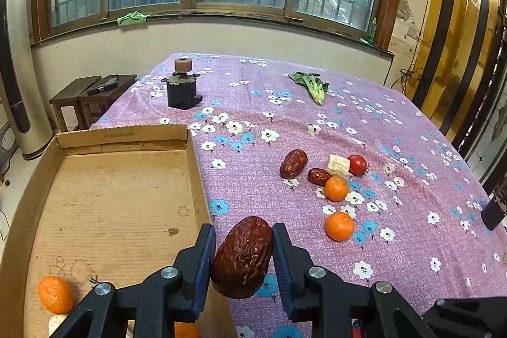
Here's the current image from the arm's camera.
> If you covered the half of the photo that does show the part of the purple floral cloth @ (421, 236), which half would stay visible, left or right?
Left
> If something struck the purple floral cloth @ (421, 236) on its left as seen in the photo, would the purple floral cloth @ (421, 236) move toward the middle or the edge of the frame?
The edge
